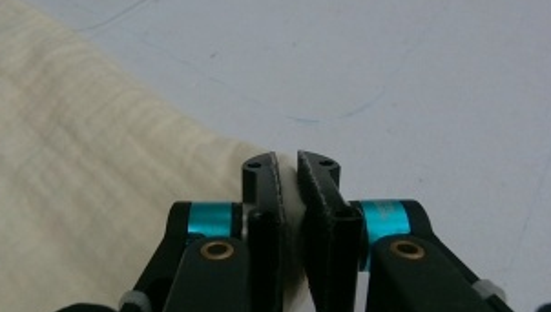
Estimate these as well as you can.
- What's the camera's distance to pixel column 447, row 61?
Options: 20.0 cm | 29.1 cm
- 20.0 cm
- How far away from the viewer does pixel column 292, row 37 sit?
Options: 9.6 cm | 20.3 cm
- 20.3 cm
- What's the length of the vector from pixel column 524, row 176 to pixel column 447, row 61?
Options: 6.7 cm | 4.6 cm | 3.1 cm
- 6.7 cm
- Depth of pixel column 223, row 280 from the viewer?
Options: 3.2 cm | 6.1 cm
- 6.1 cm
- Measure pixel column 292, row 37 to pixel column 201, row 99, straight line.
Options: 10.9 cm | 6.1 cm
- 6.1 cm
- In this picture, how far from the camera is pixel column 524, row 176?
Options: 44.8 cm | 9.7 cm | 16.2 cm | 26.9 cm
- 16.2 cm
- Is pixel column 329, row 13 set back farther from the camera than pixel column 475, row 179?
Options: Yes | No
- Yes
